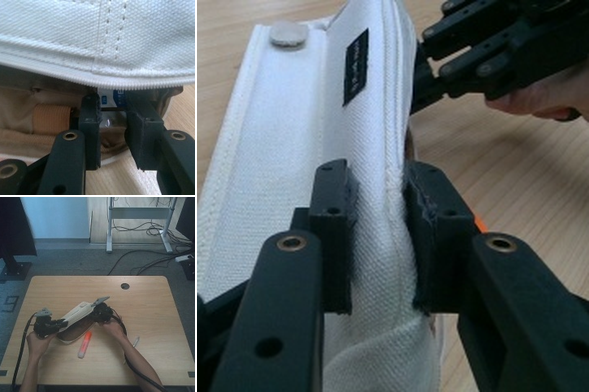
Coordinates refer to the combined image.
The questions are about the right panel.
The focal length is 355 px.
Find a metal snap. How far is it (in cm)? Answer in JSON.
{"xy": [291, 33], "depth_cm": 24.9}
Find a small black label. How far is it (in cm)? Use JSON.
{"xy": [356, 54], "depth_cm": 17.5}
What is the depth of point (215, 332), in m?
0.068
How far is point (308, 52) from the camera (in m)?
0.247
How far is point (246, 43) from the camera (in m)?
0.267
